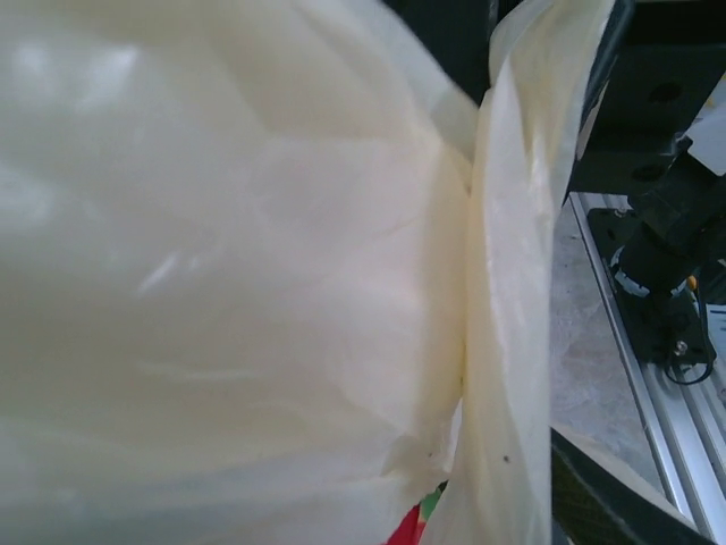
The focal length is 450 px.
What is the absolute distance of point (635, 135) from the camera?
12.3cm

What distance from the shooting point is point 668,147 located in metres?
0.121

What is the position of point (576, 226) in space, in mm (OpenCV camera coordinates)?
(251, -56, 516)

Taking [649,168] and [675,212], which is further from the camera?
[675,212]

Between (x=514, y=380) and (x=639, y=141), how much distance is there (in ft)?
0.289

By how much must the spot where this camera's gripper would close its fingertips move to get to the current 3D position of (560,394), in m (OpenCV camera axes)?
(0.173, 0.072, 0.291)

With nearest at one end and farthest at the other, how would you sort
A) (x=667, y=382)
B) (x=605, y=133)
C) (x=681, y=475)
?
(x=605, y=133) → (x=681, y=475) → (x=667, y=382)

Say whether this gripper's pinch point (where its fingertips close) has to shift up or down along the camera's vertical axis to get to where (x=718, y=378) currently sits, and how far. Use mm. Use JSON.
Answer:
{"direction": "down", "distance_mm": 61}

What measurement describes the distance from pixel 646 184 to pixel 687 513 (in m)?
0.326

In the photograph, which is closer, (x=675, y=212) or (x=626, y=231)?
(x=675, y=212)

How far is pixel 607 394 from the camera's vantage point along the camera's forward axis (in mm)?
387

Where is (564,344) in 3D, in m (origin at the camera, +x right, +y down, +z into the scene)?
(0.191, 0.066, 0.417)

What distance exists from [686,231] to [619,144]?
30.6cm

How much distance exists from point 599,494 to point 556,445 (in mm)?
13

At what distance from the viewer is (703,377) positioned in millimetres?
362

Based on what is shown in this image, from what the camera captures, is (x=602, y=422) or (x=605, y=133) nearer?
(x=605, y=133)

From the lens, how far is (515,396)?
7.5 centimetres

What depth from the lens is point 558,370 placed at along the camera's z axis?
40.0 centimetres

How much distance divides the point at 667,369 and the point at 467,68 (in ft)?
1.360

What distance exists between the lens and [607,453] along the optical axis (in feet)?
1.154

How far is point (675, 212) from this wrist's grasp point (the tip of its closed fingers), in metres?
0.378

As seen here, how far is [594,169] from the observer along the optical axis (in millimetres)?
129

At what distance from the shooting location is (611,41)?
0.085 metres

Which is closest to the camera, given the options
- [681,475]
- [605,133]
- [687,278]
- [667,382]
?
[605,133]

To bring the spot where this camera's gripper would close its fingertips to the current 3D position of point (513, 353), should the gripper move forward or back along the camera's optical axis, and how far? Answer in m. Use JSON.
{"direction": "back", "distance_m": 0.017}

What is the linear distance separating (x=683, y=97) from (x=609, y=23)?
0.049m

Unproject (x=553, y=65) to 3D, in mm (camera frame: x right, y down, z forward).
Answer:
(36, -39, 83)
